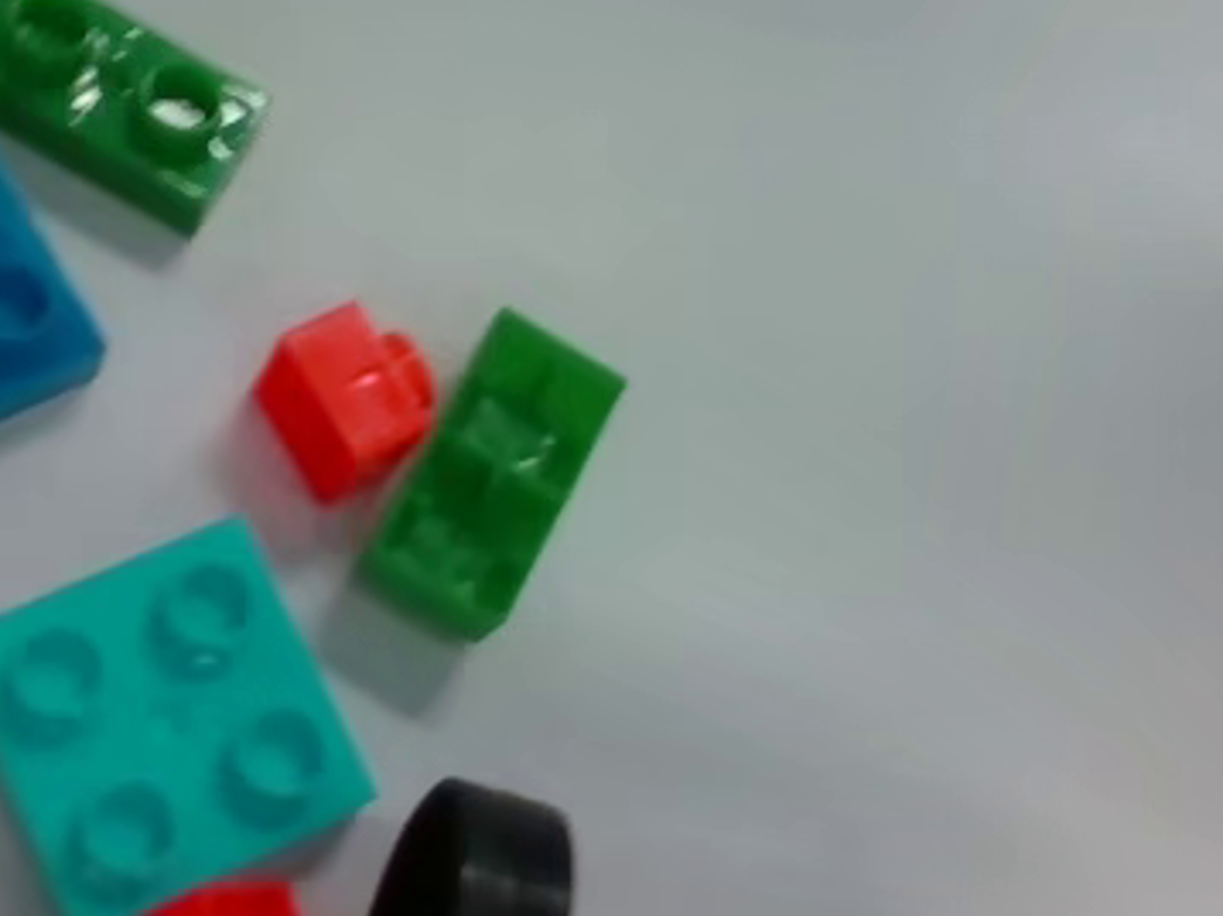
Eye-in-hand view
Pushing the bright red block at [346, 391] from its right side in the image, would it travel toward the middle or the edge of the photo?
A: the middle
B: the edge
-> B: the edge
If this image were a map with north pointing up, which of the bright red block at [346, 391] or the green block at [66, 73] would lie further north?
A: the bright red block
B: the green block
-> B: the green block
If you widened the canvas to add room next to the green block at [66, 73] on the side away from the bright red block at [346, 391], which edge would you extend, left or right?
A: left
B: right
-> A: left
If x were measured leftward from the right edge, which of the green block at [66, 73] and the image centre would have the higher x, the object or the centre?
A: the object
B: the centre
-> A: the object
